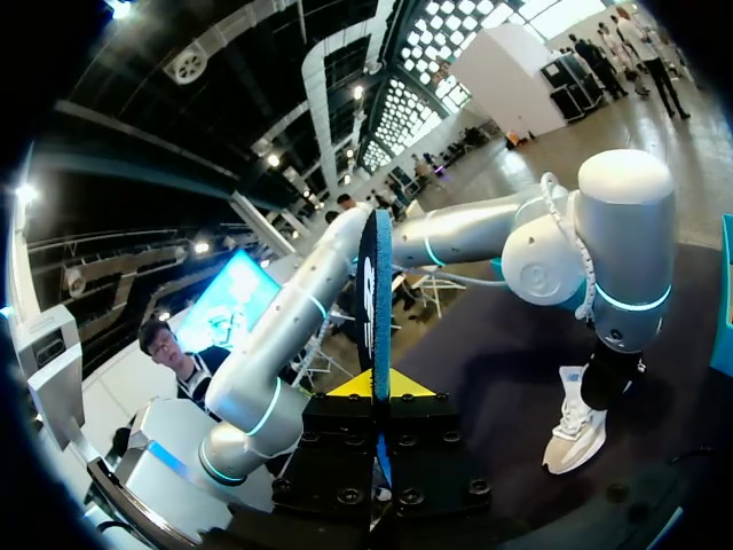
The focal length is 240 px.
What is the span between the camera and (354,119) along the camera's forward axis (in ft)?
21.745

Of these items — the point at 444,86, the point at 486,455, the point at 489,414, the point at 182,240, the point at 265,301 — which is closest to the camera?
the point at 486,455

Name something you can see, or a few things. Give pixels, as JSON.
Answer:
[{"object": "insole", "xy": [376, 298]}]

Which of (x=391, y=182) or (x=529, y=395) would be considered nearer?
(x=529, y=395)

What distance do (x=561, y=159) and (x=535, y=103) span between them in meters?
2.284

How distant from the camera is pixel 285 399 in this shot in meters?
0.349

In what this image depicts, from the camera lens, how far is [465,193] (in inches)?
194.50

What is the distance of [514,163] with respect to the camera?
4076 mm

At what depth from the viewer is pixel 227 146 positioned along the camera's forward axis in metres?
4.108

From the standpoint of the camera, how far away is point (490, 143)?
5.911 meters

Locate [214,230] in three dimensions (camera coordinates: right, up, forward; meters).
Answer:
(-4.808, 1.456, 5.587)

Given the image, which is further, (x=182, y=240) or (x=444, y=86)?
(x=444, y=86)

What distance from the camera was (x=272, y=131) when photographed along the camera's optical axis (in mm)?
4679

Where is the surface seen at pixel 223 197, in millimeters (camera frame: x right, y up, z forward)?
(-4201, 2225, 5100)

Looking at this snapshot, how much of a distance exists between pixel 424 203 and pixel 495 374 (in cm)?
667.0

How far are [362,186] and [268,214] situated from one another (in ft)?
10.435

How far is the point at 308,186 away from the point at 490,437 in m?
8.182

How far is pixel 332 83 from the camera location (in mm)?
4567
